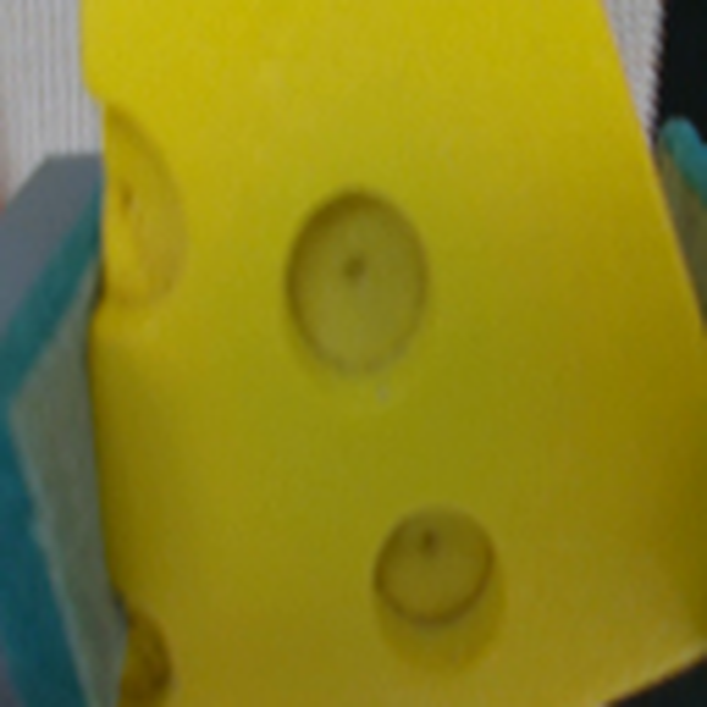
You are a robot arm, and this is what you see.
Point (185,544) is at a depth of 6.1 cm.
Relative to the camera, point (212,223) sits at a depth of 5.7 cm.
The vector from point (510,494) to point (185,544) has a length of 2.9 cm.
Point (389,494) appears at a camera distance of 6.0 cm.
